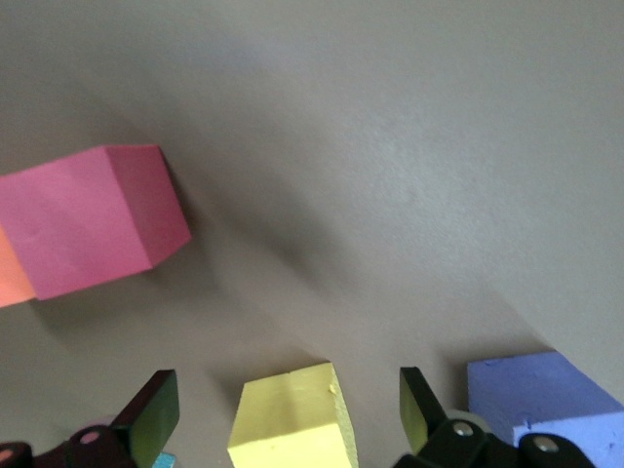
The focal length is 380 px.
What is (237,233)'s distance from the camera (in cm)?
23.1

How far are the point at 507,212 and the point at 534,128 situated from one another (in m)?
0.05

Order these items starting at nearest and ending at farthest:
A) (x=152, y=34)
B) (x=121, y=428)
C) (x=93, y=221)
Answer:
(x=121, y=428), (x=93, y=221), (x=152, y=34)

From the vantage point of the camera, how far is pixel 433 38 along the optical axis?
20.4 centimetres

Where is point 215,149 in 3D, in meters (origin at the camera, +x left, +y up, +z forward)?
(0.057, 0.050, 0.219)

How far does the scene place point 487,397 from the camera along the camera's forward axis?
0.746ft

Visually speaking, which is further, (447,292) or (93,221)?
(447,292)

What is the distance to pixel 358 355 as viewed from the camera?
0.25m

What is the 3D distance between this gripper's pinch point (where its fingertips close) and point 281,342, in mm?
87

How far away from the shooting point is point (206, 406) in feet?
0.86

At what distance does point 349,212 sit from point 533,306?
136 millimetres

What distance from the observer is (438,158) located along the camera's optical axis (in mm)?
220

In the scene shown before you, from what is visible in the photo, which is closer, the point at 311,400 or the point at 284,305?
the point at 311,400

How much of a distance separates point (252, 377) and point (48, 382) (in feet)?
0.46

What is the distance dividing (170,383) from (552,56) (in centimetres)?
25.0

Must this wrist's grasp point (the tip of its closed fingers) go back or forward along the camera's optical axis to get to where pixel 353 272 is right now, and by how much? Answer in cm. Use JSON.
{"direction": "forward", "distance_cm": 7.3}

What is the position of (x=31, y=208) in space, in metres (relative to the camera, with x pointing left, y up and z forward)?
(0.127, 0.012, 0.168)

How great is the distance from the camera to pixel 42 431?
0.876 ft

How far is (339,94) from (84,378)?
9.91 inches

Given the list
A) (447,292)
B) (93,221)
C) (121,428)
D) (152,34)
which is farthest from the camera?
(447,292)

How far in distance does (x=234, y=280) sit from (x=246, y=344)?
0.05m

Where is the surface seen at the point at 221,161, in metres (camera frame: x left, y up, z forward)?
(0.054, 0.043, 0.221)

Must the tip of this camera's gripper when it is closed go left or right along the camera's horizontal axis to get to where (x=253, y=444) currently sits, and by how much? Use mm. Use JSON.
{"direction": "left", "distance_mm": 22}

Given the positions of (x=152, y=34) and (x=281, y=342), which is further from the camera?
(x=281, y=342)

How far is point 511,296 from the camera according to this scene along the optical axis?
24.1cm

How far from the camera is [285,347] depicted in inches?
9.87

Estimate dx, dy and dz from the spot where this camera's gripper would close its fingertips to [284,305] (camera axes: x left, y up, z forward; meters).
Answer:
(0.009, 0.015, 0.079)
